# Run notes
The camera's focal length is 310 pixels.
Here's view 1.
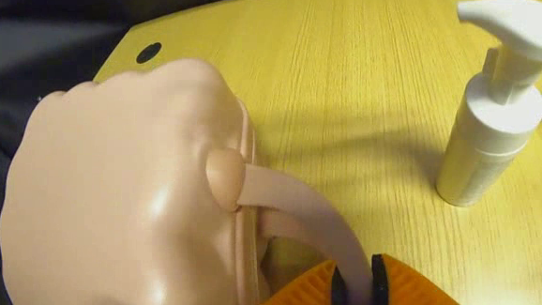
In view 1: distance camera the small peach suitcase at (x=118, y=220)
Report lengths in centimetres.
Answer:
11.3 cm
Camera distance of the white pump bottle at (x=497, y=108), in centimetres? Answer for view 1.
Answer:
11.3 cm
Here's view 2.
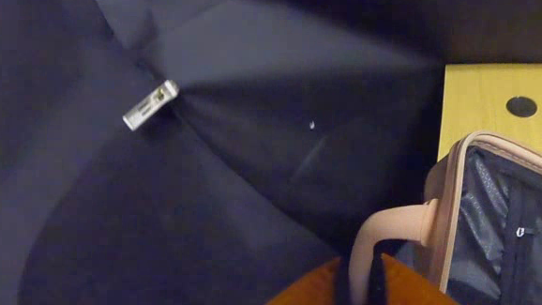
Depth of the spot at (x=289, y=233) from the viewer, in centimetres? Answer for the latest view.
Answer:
48.7 cm
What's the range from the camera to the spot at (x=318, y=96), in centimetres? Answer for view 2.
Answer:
49.1 cm
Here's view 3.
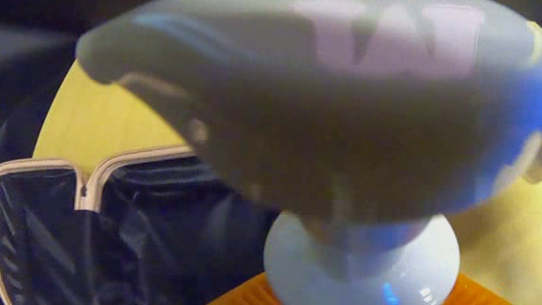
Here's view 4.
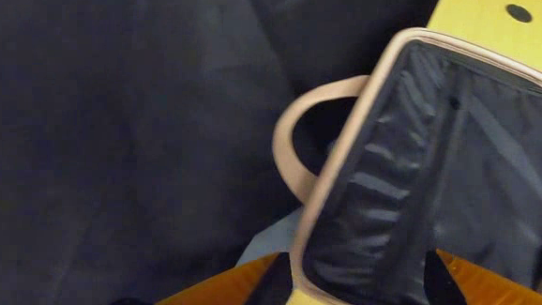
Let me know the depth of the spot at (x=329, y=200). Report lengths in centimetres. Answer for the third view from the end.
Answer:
57.4 cm
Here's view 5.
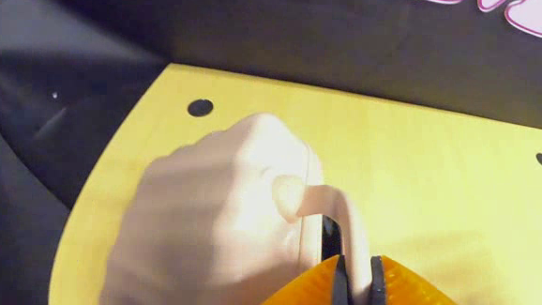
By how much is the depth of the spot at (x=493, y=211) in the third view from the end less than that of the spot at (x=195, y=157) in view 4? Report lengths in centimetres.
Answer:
13.3 cm
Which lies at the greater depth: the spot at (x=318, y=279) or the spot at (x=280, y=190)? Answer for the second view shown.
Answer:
The spot at (x=280, y=190)
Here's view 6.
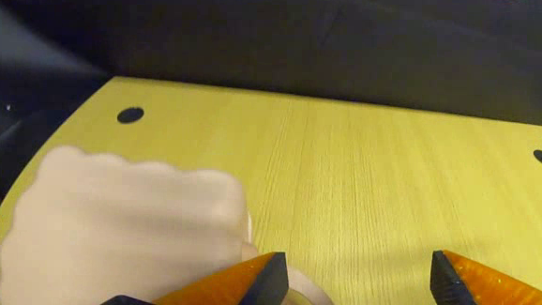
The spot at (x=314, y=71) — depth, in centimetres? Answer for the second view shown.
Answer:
45.9 cm
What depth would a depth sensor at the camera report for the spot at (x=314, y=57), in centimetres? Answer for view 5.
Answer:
56.9 cm
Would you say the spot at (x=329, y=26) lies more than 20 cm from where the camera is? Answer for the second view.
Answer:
Yes
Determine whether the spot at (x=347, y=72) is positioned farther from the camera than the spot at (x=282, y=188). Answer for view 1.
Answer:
Yes
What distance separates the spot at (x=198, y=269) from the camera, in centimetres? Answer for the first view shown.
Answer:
11.5 cm
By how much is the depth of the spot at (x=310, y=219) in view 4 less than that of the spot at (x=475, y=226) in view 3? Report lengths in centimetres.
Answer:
4.8 cm
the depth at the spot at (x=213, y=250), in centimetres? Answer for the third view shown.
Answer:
32.1 cm
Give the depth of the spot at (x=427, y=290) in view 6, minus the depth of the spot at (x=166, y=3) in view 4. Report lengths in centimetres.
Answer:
-6.8 cm
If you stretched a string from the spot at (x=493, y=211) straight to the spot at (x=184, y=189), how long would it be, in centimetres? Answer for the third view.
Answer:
37.7 cm
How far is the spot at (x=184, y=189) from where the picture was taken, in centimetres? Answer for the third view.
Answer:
34.9 cm
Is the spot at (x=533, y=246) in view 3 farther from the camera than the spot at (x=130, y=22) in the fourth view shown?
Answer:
No
